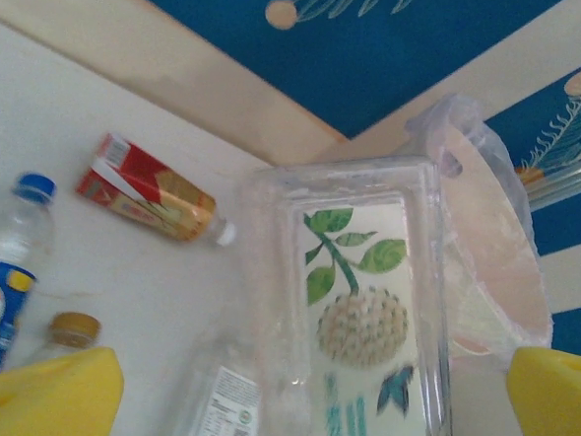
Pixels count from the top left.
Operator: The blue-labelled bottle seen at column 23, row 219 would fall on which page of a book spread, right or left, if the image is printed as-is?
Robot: left
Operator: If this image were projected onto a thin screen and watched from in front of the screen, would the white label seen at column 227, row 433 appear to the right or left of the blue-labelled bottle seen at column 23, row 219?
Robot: right
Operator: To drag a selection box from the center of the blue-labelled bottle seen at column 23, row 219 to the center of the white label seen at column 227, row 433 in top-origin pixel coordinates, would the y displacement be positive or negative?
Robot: positive
